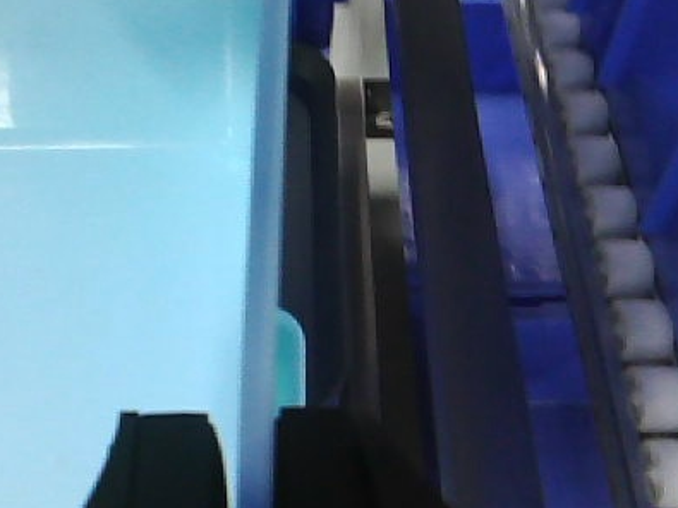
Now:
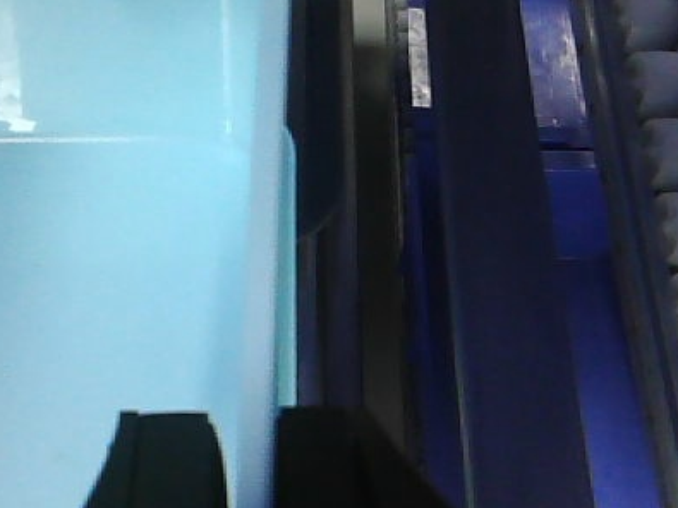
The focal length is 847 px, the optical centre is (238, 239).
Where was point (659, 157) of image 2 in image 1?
[625, 334]
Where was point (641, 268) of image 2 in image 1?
[615, 433]
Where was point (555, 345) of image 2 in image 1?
out of view
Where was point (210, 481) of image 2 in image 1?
on the gripper
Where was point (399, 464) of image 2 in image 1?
on the gripper
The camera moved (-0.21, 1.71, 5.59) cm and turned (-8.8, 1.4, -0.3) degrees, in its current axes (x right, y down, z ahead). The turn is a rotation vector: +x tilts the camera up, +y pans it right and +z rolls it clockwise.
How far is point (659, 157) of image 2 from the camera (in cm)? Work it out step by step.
Same point in image 1: (625, 334)
Lens distortion: small
With the camera's turn undone = (625, 334) rotated by (8.8, -1.4, 0.3) degrees = (598, 205)
Shift in x = 598 - 659 = -61 px
Pixels from centre = 598 - 238 = 360 px
Depth = (focal length * move right - pixels from centre * move ahead) / shift = (847 * (-0.21) - 360 * 5.59) / (-61) = (-177.87 - 2012.4) / (-61) = -2190.27 / (-61) = 35.9 cm
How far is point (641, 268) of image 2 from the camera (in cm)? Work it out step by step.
Same point in image 1: (615, 433)
Lens distortion: small
With the camera's turn undone = (615, 433) rotated by (8.8, -1.4, 0.3) degrees = (582, 300)
Shift in x = 582 - 641 = -59 px
Pixels from centre = 582 - 238 = 344 px
Depth = (focal length * move right - pixels from centre * move ahead) / shift = (847 * (-0.21) - 344 * 5.59) / (-59) = (-177.87 - 1922.96) / (-59) = -2100.83 / (-59) = 35.6 cm
